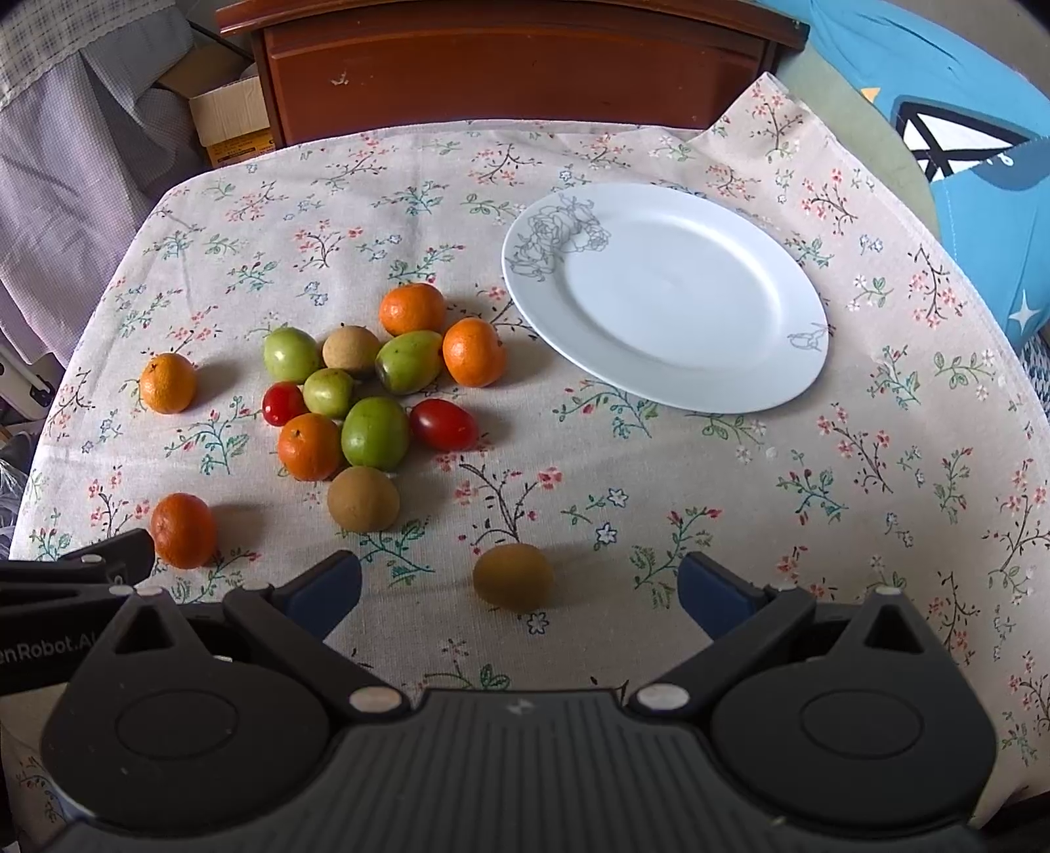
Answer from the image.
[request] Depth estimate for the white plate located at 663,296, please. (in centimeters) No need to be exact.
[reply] 27 centimeters.
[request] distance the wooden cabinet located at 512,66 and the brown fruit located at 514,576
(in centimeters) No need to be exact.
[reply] 39 centimeters.
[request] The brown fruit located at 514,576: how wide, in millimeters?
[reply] 30 millimeters.
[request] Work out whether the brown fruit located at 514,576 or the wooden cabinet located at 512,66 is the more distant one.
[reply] The wooden cabinet.
